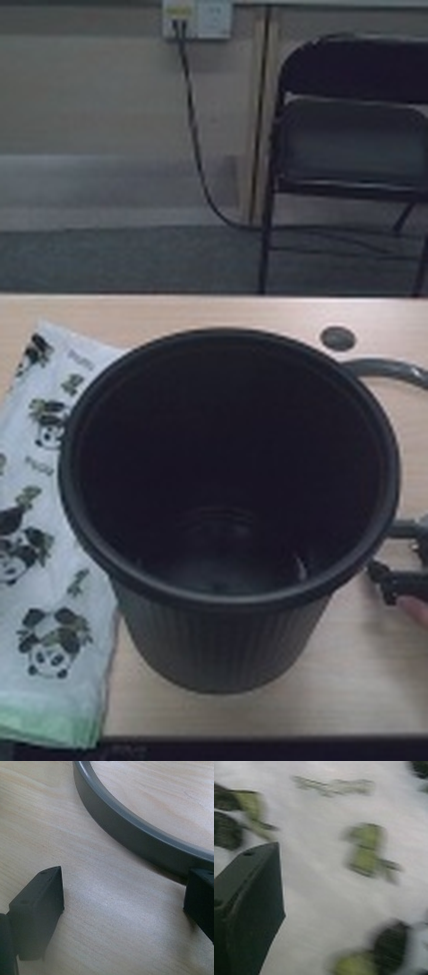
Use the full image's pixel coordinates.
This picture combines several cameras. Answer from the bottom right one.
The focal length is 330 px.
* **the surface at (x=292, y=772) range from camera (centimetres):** 18.5
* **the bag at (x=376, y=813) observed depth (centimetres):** 17.1
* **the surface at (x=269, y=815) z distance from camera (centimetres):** 17.0
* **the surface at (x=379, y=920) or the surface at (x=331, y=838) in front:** surface at (x=379, y=920)
